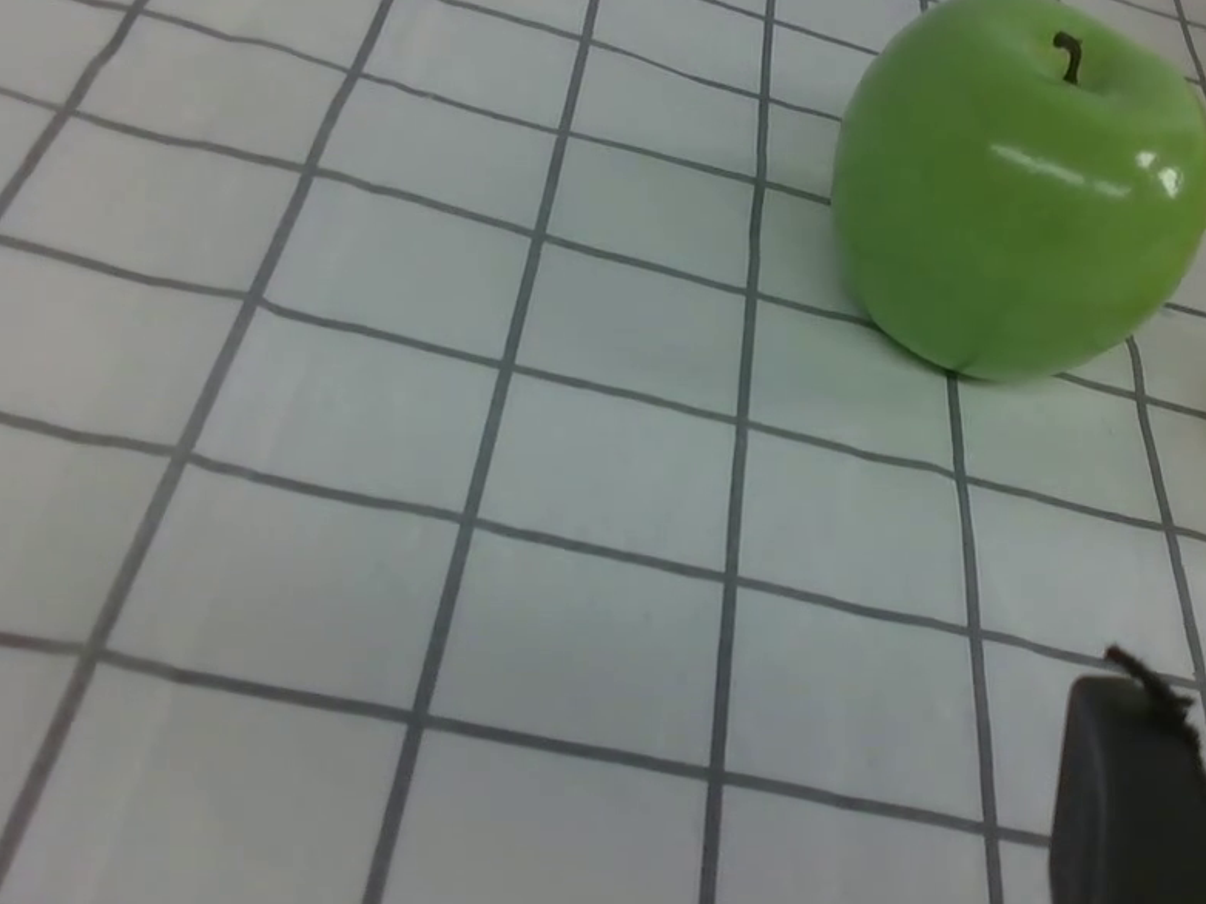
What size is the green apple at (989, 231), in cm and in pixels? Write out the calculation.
Real span ≈ 7.7 cm
Edge pixels: (918, 353), (1110, 27)
Span in the image = sqrt((1110 - 918)^2 + (353 - 27)^2) = 378 px
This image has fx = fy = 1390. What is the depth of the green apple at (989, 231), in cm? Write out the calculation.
Depth = focal length * real span / span in the image = 1390 * 7.7 / 378 = 28.3 cm
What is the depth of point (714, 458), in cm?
26.9
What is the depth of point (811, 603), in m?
0.252
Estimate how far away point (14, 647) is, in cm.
20.2
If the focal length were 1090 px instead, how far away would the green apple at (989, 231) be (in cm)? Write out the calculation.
Depth = focal length * real span / span in the image = 1090 * 7.7 / 378 = 22.2 cm
